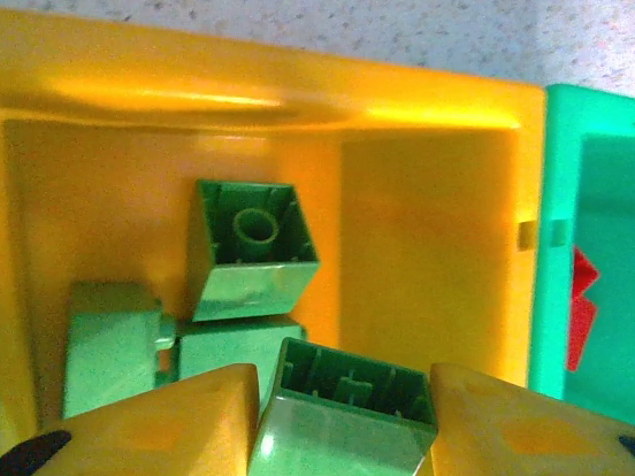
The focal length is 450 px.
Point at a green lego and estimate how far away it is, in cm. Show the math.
Position in the image: (349, 428)
Endpoints: (263, 417), (422, 459)
Size in the image = √((422 − 263)² + (459 − 417)²) = 164 px
True size ≈ 3.0 cm
Depth = focal length × true size / size in the image = 450 × 3.0 / 164 = 8.2 cm
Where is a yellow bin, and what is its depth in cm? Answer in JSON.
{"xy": [415, 244], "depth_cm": 13.2}
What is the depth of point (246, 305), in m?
0.133
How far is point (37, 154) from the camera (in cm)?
11.7
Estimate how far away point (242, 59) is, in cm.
6.8
